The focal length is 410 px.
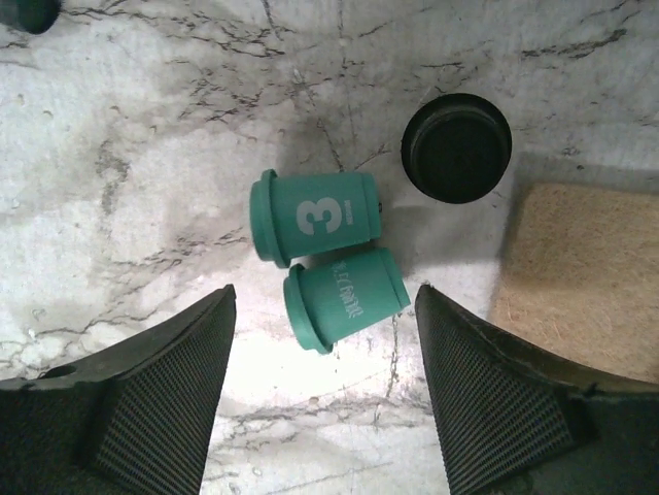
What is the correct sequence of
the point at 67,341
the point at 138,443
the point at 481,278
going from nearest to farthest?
the point at 138,443 < the point at 481,278 < the point at 67,341

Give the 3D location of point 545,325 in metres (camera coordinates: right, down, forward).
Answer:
(0.082, 0.029, 0.155)

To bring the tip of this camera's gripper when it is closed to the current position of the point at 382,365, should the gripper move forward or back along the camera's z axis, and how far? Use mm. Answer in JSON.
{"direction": "forward", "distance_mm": 35}

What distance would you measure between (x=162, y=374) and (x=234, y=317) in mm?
63

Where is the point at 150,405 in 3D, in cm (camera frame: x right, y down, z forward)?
(-3.6, 3.1, 7.9)

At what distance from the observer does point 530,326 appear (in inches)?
6.15

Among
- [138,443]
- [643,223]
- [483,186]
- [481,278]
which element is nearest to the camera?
[138,443]

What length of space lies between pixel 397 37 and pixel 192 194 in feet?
0.338

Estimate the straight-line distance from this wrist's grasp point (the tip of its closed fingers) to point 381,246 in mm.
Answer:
36

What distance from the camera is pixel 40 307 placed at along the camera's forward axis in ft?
0.697

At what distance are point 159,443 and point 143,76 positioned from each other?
0.141 metres

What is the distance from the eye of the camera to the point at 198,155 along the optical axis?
168 mm

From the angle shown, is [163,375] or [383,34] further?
[383,34]

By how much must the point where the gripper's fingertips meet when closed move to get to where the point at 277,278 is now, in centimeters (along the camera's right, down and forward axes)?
(-1.8, -0.5, 3.1)

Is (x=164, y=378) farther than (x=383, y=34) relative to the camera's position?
No

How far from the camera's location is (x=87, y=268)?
0.198 m

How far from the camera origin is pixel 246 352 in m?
0.196

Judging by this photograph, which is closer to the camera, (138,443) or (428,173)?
(138,443)

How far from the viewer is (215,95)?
0.159 meters

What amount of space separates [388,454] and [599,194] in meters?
0.150

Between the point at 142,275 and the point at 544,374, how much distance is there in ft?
0.581

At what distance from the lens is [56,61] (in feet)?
0.548

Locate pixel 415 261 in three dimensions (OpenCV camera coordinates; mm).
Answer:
(34, 5, 165)

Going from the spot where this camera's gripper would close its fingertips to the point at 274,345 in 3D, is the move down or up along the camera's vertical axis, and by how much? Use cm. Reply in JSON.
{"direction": "down", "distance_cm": 2.7}

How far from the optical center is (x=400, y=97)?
14.6 cm

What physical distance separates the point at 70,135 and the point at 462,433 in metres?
0.192

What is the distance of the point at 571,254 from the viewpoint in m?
0.143
